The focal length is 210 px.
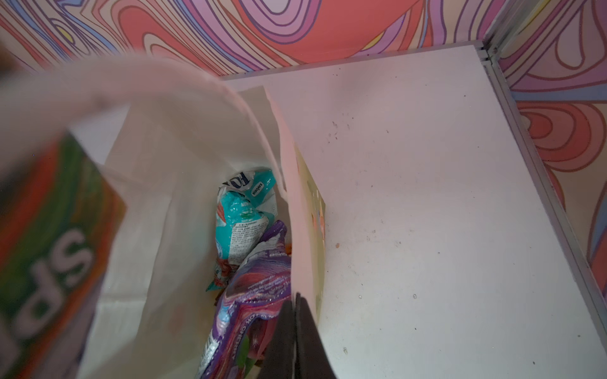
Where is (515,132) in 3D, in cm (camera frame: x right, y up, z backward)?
(40.8, 9.6, -38.4)

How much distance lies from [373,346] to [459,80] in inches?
19.01

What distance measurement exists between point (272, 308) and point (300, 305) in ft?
0.30

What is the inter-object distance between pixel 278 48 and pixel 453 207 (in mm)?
473

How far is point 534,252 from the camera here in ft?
1.00

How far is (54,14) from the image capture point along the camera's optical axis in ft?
1.45

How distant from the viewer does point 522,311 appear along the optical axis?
0.28 meters

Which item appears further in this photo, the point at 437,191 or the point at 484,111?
the point at 484,111

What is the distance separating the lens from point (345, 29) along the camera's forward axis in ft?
1.51

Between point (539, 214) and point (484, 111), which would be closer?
point (539, 214)

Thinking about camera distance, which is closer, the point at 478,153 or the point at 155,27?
the point at 478,153

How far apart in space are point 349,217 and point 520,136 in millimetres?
340

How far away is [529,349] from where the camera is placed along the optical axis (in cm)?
27.2

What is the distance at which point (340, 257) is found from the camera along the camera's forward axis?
34.5 cm

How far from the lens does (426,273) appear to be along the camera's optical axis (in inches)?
12.53

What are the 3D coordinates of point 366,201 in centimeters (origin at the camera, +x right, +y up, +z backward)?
(13.1, -2.1, -36.9)

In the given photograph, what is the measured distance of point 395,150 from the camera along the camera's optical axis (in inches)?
15.49

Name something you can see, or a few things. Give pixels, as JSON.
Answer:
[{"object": "bag", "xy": [183, 183]}]
